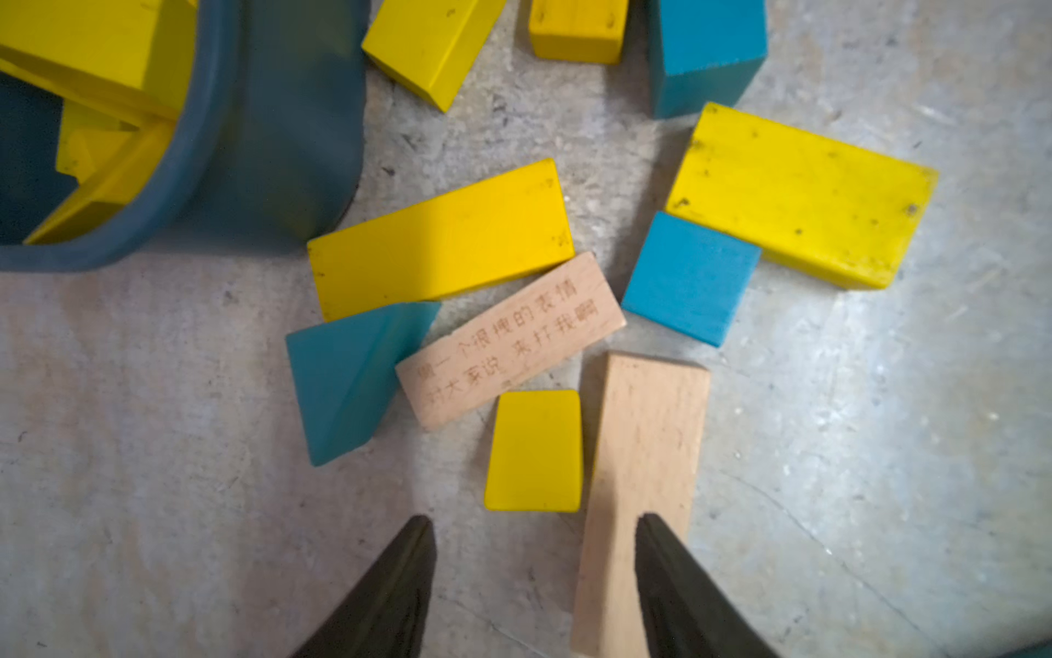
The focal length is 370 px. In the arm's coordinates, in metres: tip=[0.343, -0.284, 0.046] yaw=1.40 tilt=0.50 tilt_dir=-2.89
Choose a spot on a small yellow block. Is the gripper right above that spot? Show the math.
Small yellow block: pixel (533, 450)
Spot straight below the gripper: (543, 505)
Gap right in the image ≈ -0.004 m
Gap up in the image ≈ 0.013 m
Image right, in the arm's axes = (cos(yaw), sin(yaw)) = (cos(1.40), sin(1.40)) = (0.170, 0.985)
Image up, in the arm's axes = (-sin(yaw), cos(yaw)) = (-0.985, 0.170)
Move = gap right · image right + gap up · image up = -0.004 · (0.170, 0.985) + 0.013 · (-0.985, 0.170) = (-0.013, -0.002) m
Target = tip + move = (0.343, -0.284) + (-0.013, -0.002) = (0.330, -0.286) m
Distance to move = √((-0.013)² + (-0.002)²) = 0.013 m
Lined up (within 0.02 m)? 0.013 < 0.02, so yes
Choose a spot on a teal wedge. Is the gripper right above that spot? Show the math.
Teal wedge: pixel (348, 375)
Spot straight below the gripper: (543, 505)
Gap right in the image ≈ -0.057 m
Gap up in the image ≈ 0.037 m
Image right, in the arm's axes = (cos(yaw), sin(yaw)) = (cos(1.40), sin(1.40)) = (0.170, 0.985)
Image up, in the arm's axes = (-sin(yaw), cos(yaw)) = (-0.985, 0.170)
Move = gap right · image right + gap up · image up = -0.057 · (0.170, 0.985) + 0.037 · (-0.985, 0.170) = (-0.046, -0.050) m
Target = tip + move = (0.343, -0.284) + (-0.046, -0.050) = (0.297, -0.334) m
Distance to move = √((-0.046)² + (-0.050)²) = 0.068 m
Lined up (within 0.02 m)? 0.068 ≥ 0.02, so no
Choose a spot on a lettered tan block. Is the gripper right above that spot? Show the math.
Lettered tan block: pixel (513, 341)
Spot straight below the gripper: (543, 505)
Gap right in the image ≈ -0.011 m
Gap up in the image ≈ 0.046 m
Image right, in the arm's axes = (cos(yaw), sin(yaw)) = (cos(1.40), sin(1.40)) = (0.170, 0.985)
Image up, in the arm's axes = (-sin(yaw), cos(yaw)) = (-0.985, 0.170)
Move = gap right · image right + gap up · image up = -0.011 · (0.170, 0.985) + 0.046 · (-0.985, 0.170) = (-0.047, -0.003) m
Target = tip + move = (0.343, -0.284) + (-0.047, -0.003) = (0.296, -0.287) m
Distance to move = √((-0.047)² + (-0.003)²) = 0.047 m
Lined up (within 0.02 m)? 0.047 ≥ 0.02, so no
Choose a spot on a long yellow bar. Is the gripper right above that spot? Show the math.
Long yellow bar: pixel (441, 239)
Spot straight below the gripper: (543, 505)
Gap right in the image ≈ -0.033 m
Gap up in the image ≈ 0.076 m
Image right, in the arm's axes = (cos(yaw), sin(yaw)) = (cos(1.40), sin(1.40)) = (0.170, 0.985)
Image up, in the arm's axes = (-sin(yaw), cos(yaw)) = (-0.985, 0.170)
Move = gap right · image right + gap up · image up = -0.033 · (0.170, 0.985) + 0.076 · (-0.985, 0.170) = (-0.080, -0.020) m
Target = tip + move = (0.343, -0.284) + (-0.080, -0.020) = (0.263, -0.304) m
Distance to move = √((-0.080)² + (-0.020)²) = 0.082 m
Lined up (within 0.02 m)? 0.082 ≥ 0.02, so no
